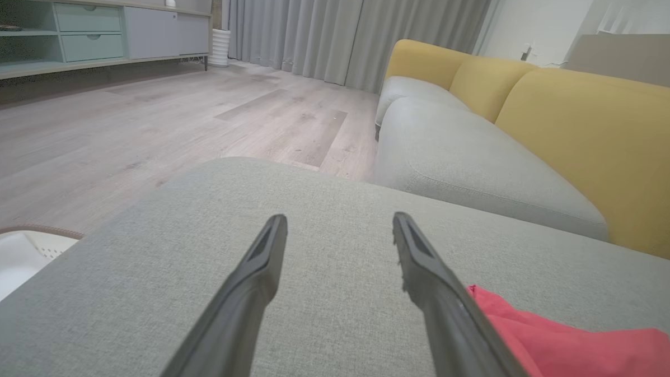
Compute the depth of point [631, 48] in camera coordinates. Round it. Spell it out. one hundred twelve centimetres
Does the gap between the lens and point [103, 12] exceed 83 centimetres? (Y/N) Y
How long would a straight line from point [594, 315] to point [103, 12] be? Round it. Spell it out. two hundred forty-two centimetres
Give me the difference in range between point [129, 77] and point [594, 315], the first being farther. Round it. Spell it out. one hundred eighty-three centimetres
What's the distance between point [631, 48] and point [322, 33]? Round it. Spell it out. three hundred nine centimetres
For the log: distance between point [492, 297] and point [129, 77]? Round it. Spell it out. two hundred seventy-two centimetres
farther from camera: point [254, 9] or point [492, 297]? point [254, 9]
